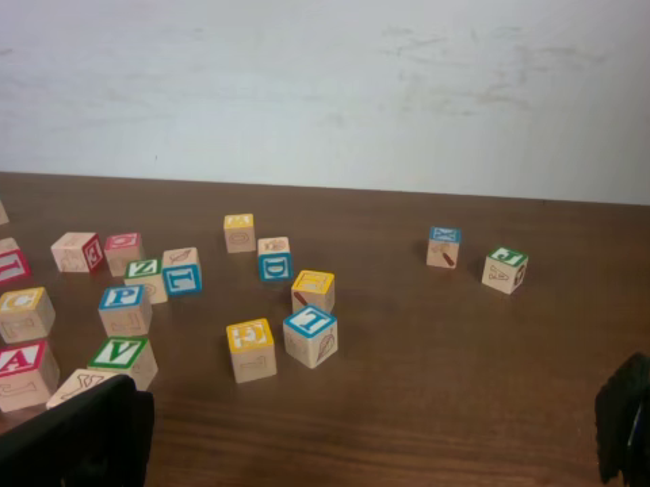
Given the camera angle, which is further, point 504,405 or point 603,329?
point 603,329

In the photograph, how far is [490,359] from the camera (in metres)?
0.34

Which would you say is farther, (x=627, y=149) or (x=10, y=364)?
(x=627, y=149)

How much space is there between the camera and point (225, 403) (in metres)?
0.31

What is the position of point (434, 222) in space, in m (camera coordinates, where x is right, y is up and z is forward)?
(0.137, 0.026, 0.542)

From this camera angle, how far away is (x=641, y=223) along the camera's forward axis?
529mm

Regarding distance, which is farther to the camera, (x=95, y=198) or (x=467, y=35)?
(x=95, y=198)

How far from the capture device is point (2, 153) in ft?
2.31

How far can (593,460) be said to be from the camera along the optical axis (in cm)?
26.0

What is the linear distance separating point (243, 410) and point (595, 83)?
54.4cm

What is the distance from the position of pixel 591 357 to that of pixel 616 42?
388mm

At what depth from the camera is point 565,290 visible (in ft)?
1.35

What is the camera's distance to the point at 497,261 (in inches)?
15.99

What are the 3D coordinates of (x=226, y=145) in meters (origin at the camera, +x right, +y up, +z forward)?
(-0.139, 0.140, 0.639)

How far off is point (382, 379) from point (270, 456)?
9.7 centimetres

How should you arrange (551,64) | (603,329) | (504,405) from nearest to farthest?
(504,405), (603,329), (551,64)

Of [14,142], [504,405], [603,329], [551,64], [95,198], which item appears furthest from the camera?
[14,142]

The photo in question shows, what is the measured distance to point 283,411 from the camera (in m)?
0.30

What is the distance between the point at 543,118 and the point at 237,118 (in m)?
0.41

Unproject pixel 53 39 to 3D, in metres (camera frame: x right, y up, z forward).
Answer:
(-0.358, 0.270, 0.602)

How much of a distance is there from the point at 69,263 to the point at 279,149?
301mm

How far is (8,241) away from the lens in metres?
0.46

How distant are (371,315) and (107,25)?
510mm
